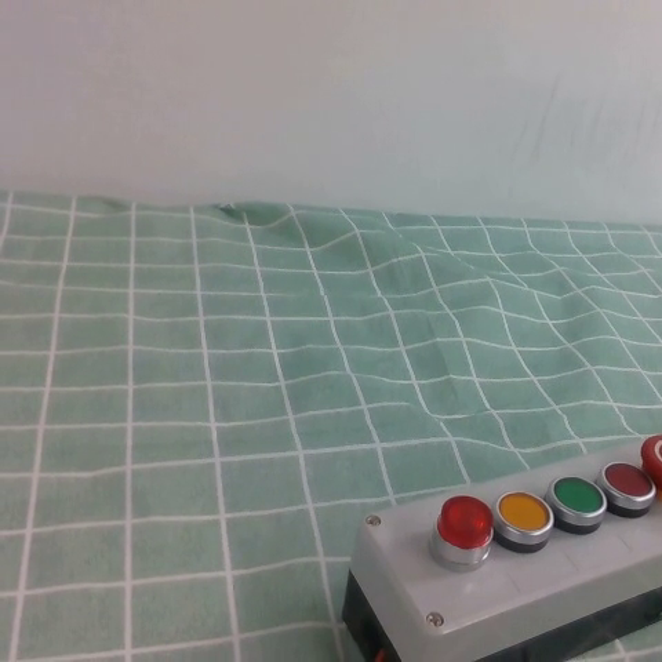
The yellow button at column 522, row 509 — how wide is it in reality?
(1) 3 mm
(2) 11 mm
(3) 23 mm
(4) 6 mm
(3)
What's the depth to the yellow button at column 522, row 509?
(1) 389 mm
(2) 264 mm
(1)
